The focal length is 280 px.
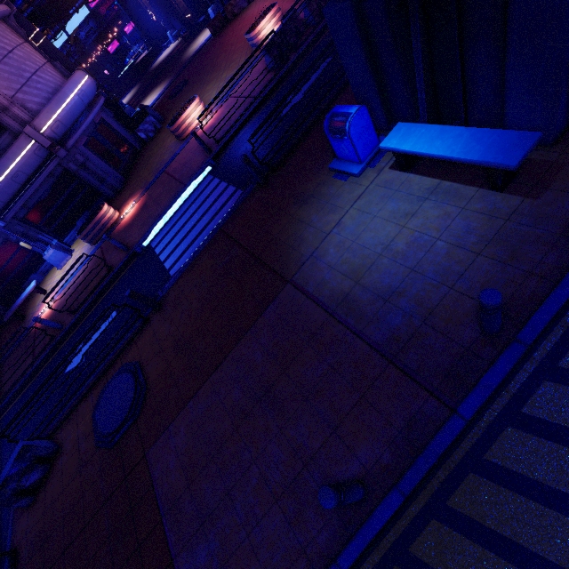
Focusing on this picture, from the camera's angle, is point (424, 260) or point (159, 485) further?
point (159, 485)

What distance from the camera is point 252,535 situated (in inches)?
172

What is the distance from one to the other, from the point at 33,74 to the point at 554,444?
2233 centimetres

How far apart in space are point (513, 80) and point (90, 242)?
17.1 metres

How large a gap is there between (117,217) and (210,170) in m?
6.61

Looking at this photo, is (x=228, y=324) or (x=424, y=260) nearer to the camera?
(x=424, y=260)

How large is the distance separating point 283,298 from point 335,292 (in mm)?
1240

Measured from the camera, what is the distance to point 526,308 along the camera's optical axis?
3.85 m

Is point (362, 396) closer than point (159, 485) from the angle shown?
Yes

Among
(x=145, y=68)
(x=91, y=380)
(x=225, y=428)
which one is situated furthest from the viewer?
(x=145, y=68)

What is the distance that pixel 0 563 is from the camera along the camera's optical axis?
7574mm

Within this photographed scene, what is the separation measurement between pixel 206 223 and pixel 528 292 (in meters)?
8.96

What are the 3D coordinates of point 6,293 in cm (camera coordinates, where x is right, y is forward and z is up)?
(-1654, 1694, -56)

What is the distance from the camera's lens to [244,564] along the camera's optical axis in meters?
4.25

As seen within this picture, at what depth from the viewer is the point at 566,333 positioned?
3.66 meters

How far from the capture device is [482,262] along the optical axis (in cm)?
442

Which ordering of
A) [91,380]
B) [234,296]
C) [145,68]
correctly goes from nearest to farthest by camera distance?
[234,296]
[91,380]
[145,68]

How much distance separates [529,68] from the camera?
13.2 feet

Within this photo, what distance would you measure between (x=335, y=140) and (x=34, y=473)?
38.5 feet

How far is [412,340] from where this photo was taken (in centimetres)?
445

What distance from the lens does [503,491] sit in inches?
131

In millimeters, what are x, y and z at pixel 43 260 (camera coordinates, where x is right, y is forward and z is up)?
(-14583, 17188, 1477)

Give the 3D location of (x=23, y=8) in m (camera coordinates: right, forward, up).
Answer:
(-17.93, 19.55, 18.97)
